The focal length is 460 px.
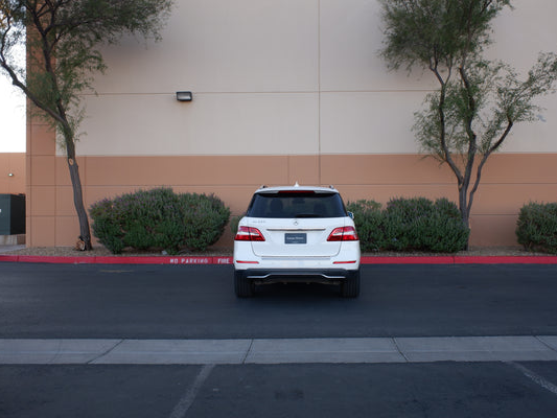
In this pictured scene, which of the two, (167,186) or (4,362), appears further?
(167,186)

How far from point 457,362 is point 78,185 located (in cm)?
1197

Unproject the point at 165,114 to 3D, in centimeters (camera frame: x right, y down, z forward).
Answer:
(-355, -298, 1475)

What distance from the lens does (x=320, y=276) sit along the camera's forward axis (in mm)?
6680

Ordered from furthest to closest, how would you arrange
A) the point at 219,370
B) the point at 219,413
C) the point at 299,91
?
the point at 299,91
the point at 219,370
the point at 219,413

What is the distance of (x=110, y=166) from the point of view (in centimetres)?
1486

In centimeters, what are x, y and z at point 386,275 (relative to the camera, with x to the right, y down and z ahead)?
(229, 141, 982)

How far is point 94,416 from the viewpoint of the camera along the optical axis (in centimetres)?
350

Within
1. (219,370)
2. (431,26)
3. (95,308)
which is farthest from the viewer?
(431,26)

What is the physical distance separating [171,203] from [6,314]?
6203 millimetres

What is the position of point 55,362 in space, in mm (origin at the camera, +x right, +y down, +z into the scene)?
(-2248, 1548, 4770)

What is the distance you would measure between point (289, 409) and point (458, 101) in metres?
10.3

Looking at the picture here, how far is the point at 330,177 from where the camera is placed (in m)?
14.3

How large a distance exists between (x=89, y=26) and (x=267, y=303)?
10.2 metres

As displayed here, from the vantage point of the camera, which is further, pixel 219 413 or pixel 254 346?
pixel 254 346

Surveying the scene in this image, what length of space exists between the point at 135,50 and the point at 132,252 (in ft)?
21.2

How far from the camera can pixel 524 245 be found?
12.8 meters

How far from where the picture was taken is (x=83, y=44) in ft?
44.7

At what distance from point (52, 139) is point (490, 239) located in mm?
14154

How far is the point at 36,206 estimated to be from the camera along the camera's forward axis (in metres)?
15.1

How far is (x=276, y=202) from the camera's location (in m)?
7.02

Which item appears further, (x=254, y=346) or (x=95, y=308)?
(x=95, y=308)

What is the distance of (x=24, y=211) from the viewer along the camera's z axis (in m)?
18.1
